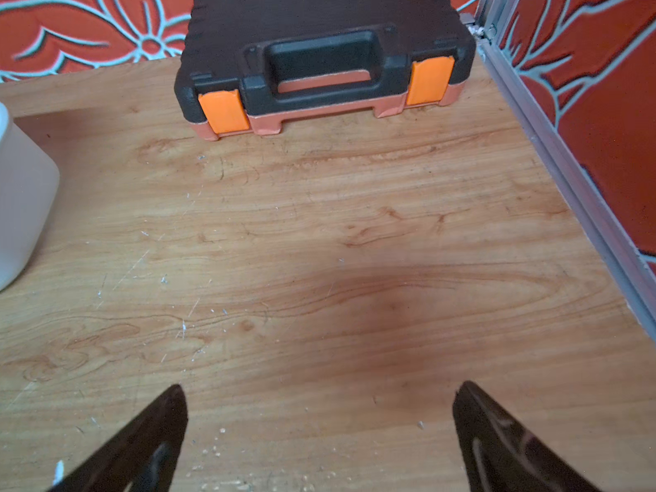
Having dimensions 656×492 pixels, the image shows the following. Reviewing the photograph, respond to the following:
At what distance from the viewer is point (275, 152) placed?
27.5cm

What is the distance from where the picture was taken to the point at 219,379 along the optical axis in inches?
7.39

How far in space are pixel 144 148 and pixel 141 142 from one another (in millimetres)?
10

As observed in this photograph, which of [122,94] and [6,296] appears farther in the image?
[122,94]

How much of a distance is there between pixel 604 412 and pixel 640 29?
27.7 centimetres

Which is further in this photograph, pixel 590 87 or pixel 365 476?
pixel 590 87

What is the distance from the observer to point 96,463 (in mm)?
65

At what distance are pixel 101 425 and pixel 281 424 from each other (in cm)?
11.8

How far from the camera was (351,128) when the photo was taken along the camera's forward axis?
0.929ft

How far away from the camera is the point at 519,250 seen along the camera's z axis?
0.219 metres

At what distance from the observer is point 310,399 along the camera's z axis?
0.181m

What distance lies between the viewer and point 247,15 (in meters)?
0.281

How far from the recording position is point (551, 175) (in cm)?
25.0

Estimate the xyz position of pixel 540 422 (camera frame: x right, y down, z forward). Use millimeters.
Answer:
(126, 97, 170)

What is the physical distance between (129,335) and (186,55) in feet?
0.775

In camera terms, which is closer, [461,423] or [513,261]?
[461,423]

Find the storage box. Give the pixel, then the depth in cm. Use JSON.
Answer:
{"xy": [7, 203], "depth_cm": 20.9}

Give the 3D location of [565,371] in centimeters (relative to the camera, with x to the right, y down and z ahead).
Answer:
(15.0, 7.4, 18.1)
